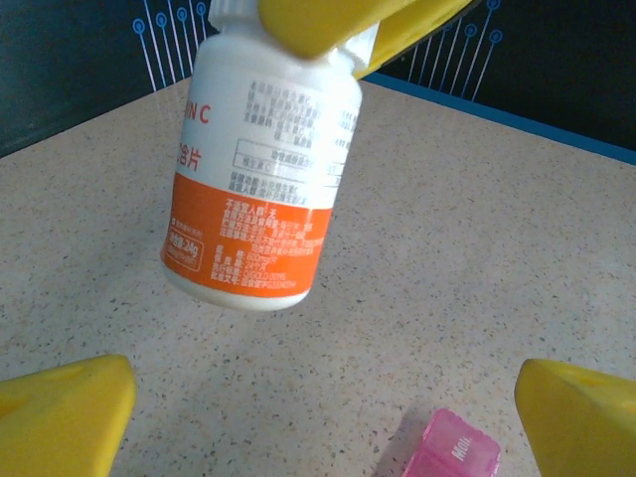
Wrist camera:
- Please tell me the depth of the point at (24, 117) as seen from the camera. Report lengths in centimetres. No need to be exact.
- 42 centimetres
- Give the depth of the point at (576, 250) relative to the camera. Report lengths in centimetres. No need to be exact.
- 37 centimetres
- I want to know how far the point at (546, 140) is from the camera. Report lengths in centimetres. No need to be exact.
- 52 centimetres
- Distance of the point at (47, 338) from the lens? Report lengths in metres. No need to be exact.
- 0.27 metres
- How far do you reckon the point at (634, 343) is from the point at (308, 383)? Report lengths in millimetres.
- 257 millimetres
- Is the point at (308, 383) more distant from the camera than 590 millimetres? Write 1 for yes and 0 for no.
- 0
